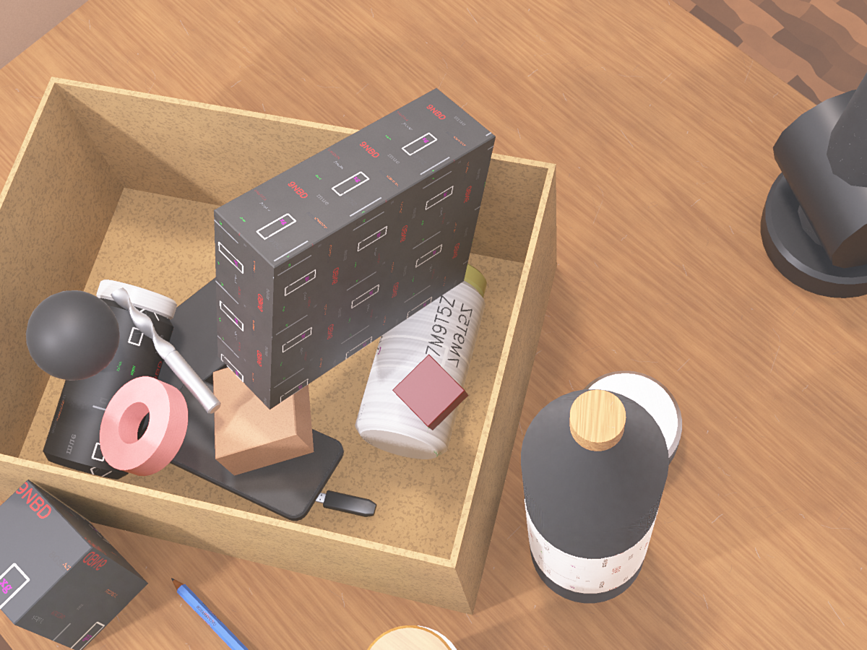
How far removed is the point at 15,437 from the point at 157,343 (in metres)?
0.17

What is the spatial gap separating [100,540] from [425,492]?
25.1 centimetres

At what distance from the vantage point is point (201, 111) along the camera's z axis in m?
0.95

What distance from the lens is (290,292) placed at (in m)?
0.79

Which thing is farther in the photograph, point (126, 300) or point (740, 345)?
point (740, 345)

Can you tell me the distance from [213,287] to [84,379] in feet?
0.47

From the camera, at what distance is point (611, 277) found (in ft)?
3.42

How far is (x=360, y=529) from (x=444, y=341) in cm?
16.3

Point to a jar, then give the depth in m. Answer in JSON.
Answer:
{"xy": [404, 352], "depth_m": 0.952}

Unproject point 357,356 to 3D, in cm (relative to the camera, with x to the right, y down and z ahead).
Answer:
(-6.3, 2.6, 103.3)

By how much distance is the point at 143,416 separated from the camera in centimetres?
94.1

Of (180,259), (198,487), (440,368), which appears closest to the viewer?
(440,368)

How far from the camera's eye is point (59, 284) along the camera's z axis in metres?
1.04

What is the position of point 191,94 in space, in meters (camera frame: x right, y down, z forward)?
(-0.224, -0.214, 1.155)

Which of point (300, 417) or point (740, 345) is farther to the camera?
point (740, 345)

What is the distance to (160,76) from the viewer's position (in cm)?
116.7

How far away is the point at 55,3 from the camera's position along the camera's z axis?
118.2 cm

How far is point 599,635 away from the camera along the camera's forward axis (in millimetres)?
930
